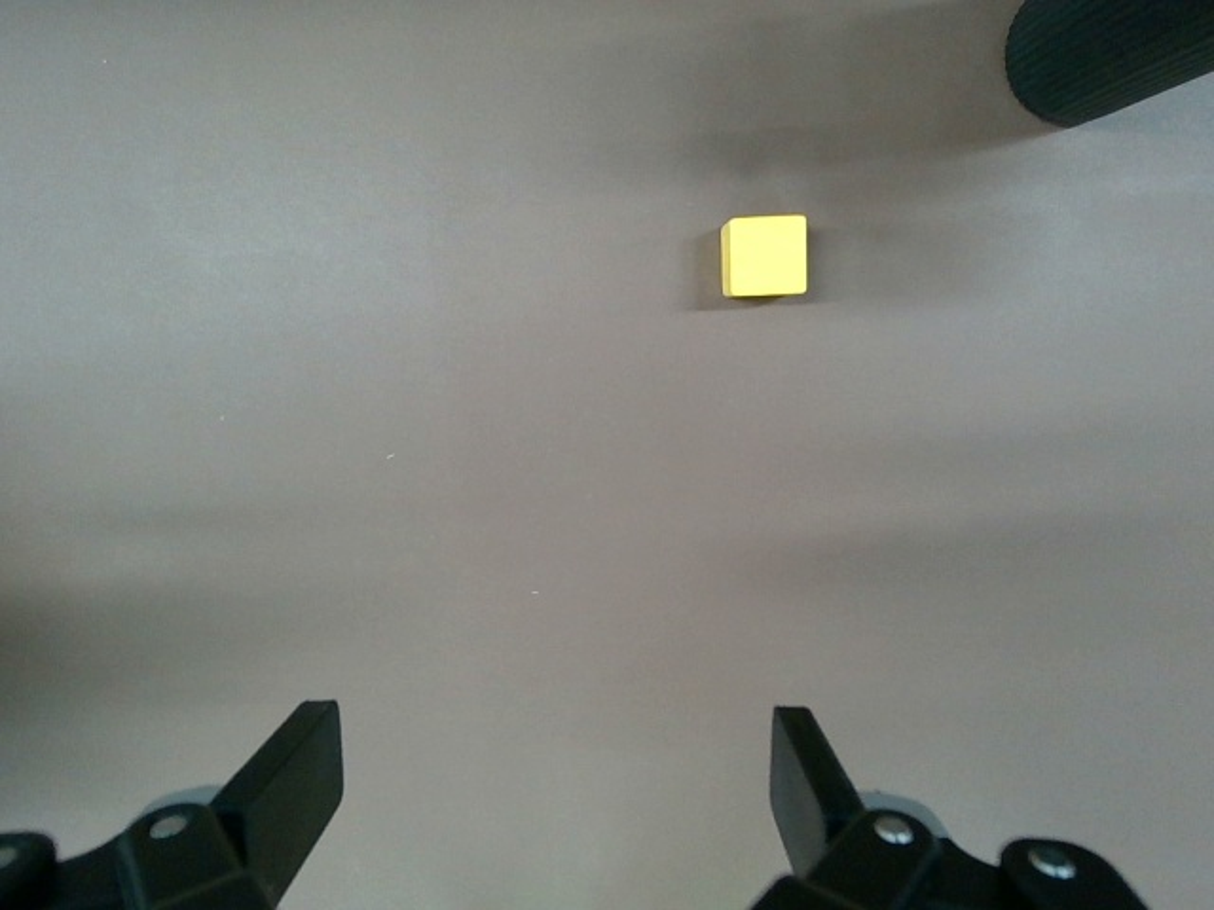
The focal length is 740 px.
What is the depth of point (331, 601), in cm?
58.4
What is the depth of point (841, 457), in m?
0.55
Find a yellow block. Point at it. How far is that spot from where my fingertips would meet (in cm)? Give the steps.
Where the fingertips would meet: pixel (563, 725), depth ≈ 16.4 cm
Yellow block: pixel (765, 247), depth ≈ 46.8 cm
Ahead = object depth − fingertip depth = 46.8 − 16.4 = 30.4 cm
Right of the fingertips ≈ 10.9 cm
Down from the fingertips ≈ -19.4 cm
Straight-line distance = √(ahead² + right² + down²) = √(30.4² + 10.9² + (-19.4)²) = 37.7 cm
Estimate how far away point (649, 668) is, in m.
0.59
